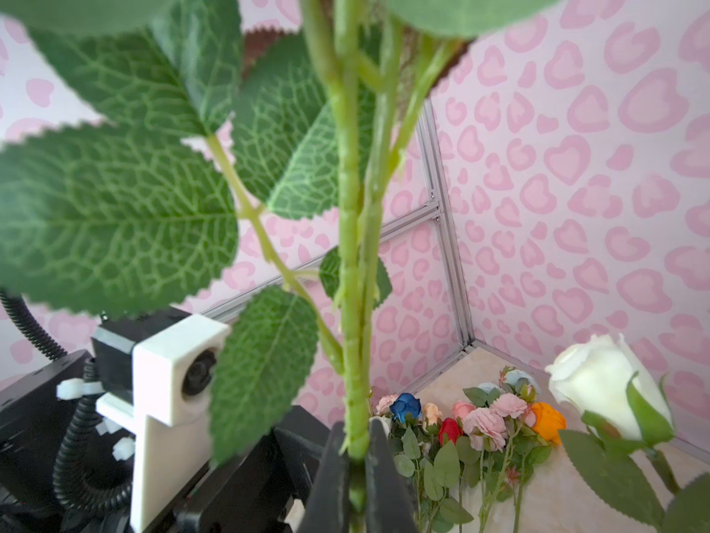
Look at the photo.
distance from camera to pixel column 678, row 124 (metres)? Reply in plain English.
The camera is 0.385m from pixel column 678, row 124.
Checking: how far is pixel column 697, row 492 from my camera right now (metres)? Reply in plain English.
It's roughly 0.144m from the lens.
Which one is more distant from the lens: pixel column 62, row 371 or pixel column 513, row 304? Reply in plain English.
Pixel column 513, row 304 is deeper.
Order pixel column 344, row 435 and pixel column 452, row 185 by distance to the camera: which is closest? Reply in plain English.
I'd say pixel column 344, row 435.
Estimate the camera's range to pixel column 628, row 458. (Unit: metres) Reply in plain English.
0.176m or so.
